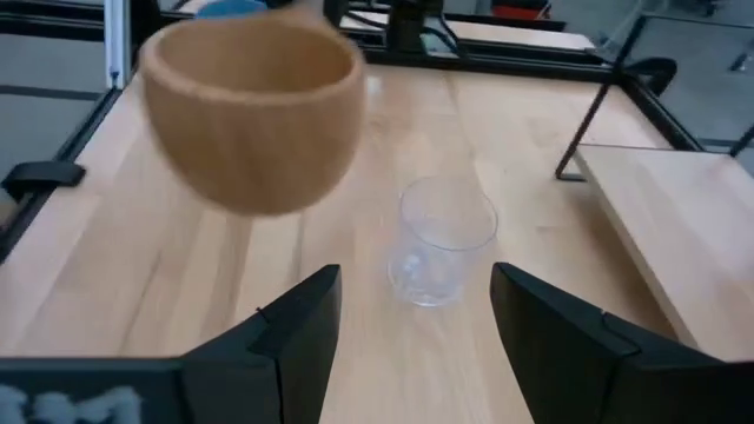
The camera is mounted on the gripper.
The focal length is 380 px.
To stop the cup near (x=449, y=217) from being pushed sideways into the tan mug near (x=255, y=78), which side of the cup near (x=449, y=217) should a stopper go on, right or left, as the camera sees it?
left
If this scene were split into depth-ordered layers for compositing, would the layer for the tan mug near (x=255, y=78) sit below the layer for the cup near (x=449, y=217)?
no
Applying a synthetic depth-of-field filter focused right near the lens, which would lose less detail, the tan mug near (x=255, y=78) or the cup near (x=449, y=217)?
the tan mug
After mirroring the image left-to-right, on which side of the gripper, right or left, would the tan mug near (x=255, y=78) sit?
right
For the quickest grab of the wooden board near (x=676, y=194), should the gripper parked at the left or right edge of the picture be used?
right
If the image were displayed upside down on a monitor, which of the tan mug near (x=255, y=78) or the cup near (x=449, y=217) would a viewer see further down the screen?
the tan mug
